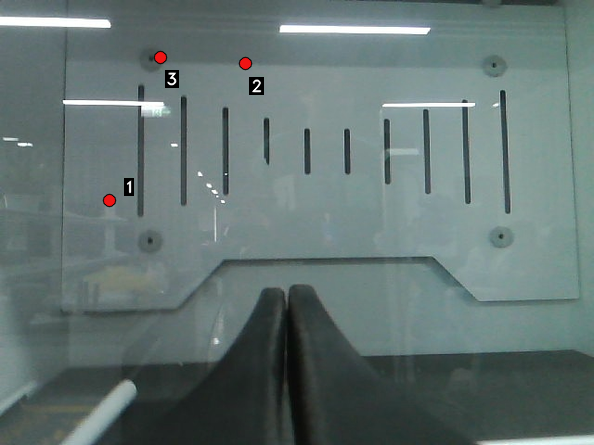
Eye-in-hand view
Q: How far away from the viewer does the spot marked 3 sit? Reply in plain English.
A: The spot marked 3 sits 110.6 cm from the camera.
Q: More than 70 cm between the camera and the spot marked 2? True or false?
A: True
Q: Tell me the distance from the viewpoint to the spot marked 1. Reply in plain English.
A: Relative to the camera, the spot marked 1 sits at a depth of 107.6 cm.
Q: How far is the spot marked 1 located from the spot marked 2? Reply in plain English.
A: The spot marked 2 lies at a distance from the spot marked 1 of about 46.3 cm.
